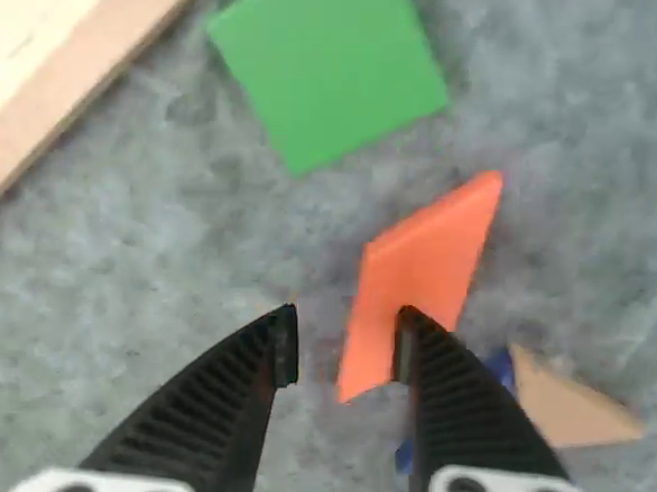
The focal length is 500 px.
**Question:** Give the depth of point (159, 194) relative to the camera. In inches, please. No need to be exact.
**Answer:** I'd say 5 inches.

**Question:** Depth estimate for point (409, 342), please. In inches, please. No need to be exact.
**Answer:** Roughly 5 inches from the viewpoint.

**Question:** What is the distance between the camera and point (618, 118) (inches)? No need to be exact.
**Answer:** 4 inches from the camera.

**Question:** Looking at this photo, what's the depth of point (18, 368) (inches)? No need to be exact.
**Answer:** Approximately 6 inches.

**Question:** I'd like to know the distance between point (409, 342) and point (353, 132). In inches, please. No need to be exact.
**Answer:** 2 inches or so.

